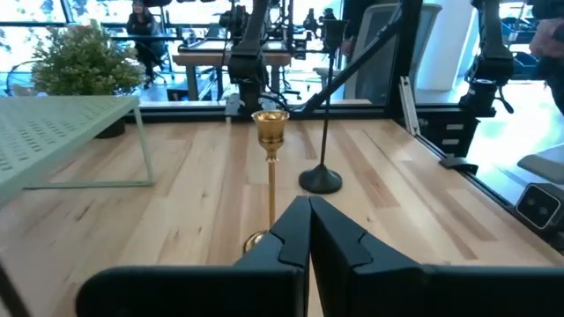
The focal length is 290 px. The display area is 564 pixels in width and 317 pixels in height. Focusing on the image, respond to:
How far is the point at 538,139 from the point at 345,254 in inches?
136.41

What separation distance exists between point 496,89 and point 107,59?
36.11 inches

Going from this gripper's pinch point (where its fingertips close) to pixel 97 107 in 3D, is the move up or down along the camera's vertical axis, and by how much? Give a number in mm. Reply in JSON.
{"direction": "up", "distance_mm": 86}

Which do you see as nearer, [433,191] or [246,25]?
[433,191]

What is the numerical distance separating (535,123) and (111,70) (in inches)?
146.03

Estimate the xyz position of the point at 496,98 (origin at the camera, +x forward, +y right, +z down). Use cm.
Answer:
(75.6, 56.9, -17.1)

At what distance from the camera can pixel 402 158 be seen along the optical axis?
545 mm

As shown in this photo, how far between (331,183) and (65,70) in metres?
0.51

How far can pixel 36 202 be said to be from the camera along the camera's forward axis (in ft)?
1.33

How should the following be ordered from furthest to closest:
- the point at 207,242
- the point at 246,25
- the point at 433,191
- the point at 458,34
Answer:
the point at 458,34 → the point at 246,25 → the point at 433,191 → the point at 207,242

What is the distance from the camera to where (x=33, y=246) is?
330 mm

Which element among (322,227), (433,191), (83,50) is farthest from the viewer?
(83,50)

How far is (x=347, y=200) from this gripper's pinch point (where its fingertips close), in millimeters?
322

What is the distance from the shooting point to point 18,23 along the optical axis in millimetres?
3601

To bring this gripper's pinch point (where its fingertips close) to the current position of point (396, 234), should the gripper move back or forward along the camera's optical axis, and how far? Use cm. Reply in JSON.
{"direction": "forward", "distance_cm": 24.4}

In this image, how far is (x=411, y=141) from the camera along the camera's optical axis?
62.1 centimetres

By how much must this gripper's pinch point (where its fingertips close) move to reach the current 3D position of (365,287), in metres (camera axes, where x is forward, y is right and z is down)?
(-0.058, 0.005, 0.004)

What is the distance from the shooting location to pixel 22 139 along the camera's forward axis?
0.26m

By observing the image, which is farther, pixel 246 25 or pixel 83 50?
pixel 246 25

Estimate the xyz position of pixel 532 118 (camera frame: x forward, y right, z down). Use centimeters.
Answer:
(298.5, 263.0, -46.2)

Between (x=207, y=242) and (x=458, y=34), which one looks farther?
(x=458, y=34)

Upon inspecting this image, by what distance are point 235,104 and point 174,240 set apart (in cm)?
46.7

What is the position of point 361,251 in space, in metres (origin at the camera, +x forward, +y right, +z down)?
(0.064, 0.017, 0.020)

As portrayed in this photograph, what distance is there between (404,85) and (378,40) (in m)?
0.13

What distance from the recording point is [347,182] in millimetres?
463

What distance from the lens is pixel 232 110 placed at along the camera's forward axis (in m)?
0.71

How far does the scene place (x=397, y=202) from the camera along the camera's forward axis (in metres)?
0.41
